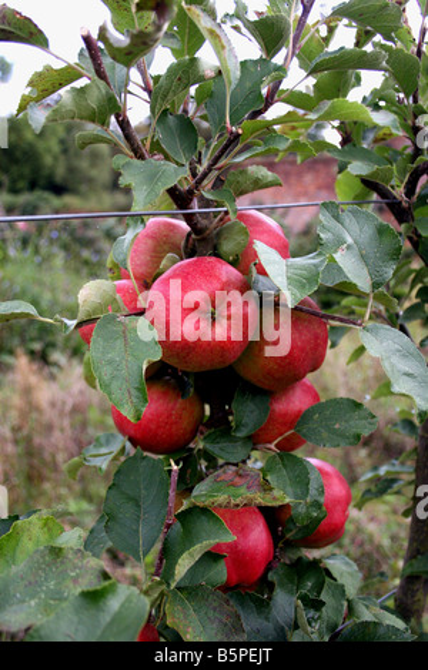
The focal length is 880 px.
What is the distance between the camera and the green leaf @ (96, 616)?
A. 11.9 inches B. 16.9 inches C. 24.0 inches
B
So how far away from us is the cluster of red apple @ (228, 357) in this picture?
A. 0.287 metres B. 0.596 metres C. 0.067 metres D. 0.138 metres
B
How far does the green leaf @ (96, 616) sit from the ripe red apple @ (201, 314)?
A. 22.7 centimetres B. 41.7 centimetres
A
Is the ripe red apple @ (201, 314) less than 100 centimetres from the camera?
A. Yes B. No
A
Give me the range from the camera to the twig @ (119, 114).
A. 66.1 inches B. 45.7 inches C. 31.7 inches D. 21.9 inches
D
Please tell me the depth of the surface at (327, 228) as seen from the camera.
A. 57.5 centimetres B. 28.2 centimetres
A
